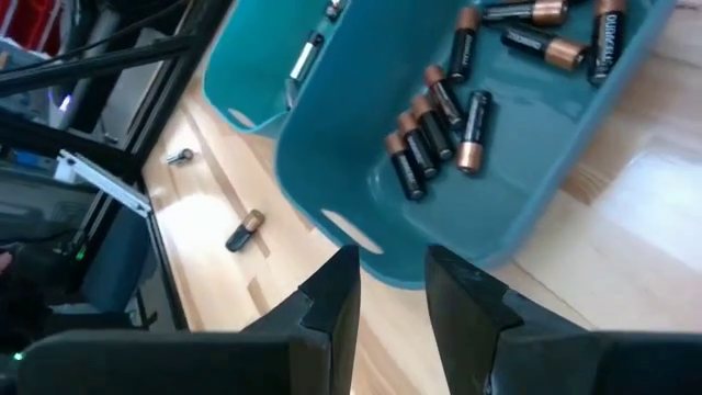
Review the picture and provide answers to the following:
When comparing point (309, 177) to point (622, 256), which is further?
point (309, 177)

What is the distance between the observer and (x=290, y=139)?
0.718ft

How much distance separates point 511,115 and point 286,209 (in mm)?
201

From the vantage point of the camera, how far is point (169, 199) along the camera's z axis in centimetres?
49.8

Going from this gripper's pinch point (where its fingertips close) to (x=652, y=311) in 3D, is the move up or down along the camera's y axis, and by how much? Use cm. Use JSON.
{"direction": "down", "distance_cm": 2.8}

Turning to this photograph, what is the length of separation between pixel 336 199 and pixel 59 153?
519mm

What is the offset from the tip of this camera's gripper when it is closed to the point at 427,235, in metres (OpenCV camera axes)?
(0.035, 0.003, 0.114)

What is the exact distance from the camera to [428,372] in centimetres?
20.6

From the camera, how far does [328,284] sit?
78 millimetres

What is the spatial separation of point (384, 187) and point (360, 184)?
0.017 metres

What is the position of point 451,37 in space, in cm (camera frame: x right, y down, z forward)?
(6.6, -11.2, 24.2)

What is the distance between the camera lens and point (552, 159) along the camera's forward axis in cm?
18.8

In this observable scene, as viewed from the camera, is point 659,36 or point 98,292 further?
point 98,292

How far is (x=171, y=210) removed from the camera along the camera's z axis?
48.4 centimetres

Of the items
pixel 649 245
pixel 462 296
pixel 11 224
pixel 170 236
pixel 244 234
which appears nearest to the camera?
pixel 462 296

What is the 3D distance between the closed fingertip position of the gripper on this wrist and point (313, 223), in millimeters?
81

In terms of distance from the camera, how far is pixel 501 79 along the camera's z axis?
0.713 ft

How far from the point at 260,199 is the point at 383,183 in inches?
6.08

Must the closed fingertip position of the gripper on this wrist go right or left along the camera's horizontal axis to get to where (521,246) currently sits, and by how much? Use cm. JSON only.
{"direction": "right", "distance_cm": 7.8}

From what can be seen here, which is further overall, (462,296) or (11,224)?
(11,224)

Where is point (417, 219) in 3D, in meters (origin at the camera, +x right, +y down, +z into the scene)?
(0.040, 0.012, 0.231)

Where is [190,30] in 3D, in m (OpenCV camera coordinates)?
(-0.249, -0.259, 0.537)

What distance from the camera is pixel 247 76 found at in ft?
1.136

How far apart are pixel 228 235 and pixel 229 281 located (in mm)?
50

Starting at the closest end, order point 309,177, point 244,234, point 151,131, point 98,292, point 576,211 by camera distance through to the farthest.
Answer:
1. point 576,211
2. point 309,177
3. point 244,234
4. point 151,131
5. point 98,292

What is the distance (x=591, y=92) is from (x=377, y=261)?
0.464ft

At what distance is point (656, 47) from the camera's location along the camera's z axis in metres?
0.173
